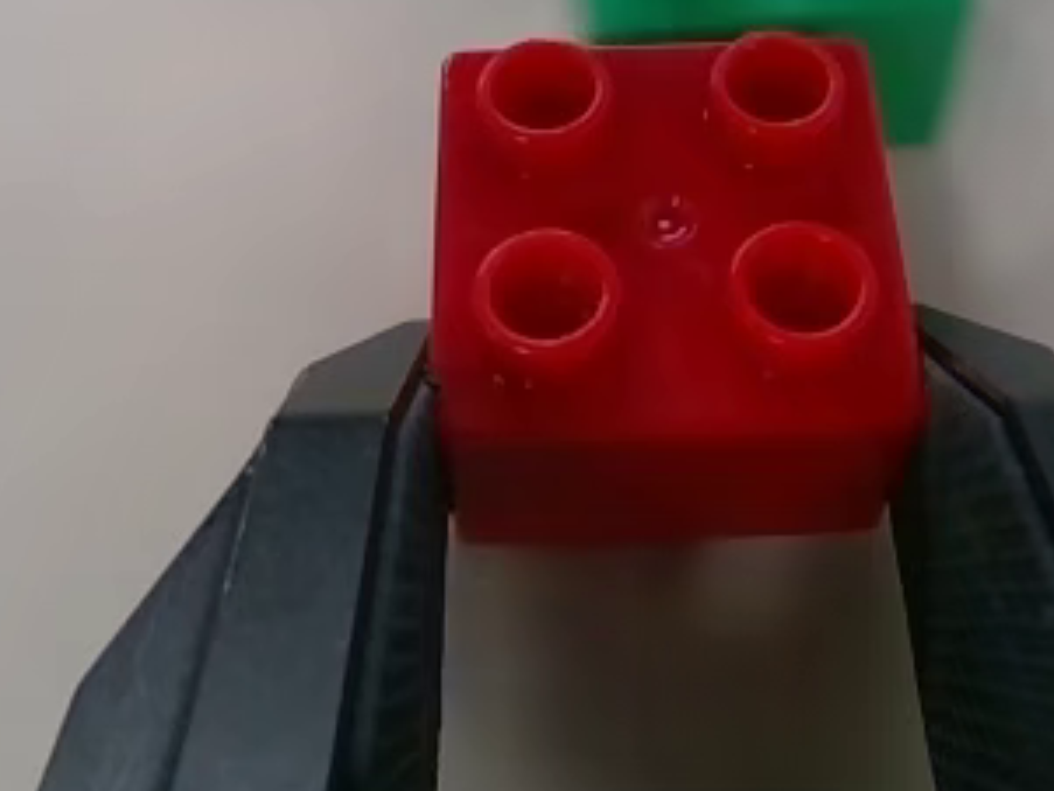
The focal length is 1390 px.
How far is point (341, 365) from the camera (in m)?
0.09
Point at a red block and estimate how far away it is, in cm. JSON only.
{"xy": [670, 288], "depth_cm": 8.7}
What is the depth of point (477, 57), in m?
0.10
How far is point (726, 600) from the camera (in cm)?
10.2
